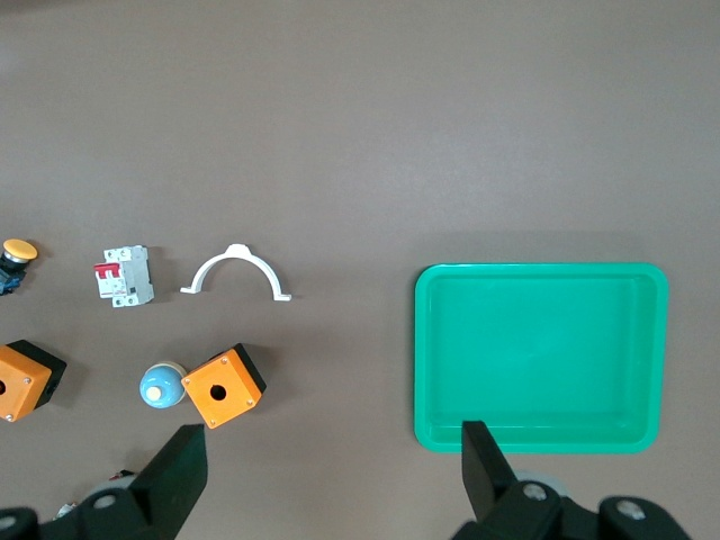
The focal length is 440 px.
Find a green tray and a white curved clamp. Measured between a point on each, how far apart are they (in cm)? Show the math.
Green tray: pixel (543, 351), depth ≈ 60.6 cm
White curved clamp: pixel (236, 250), depth ≈ 59.4 cm
Difference across the image ≈ 44.7 cm
Depth difference = 60.6 − 59.4 = 1.2 cm
Straight-line distance = √(difference across the image² + depth difference²) = √(44.7² + 1.2²) = 44.7 cm
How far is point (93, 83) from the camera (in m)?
0.58
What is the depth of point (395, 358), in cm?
61.6
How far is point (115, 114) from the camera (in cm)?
58.8
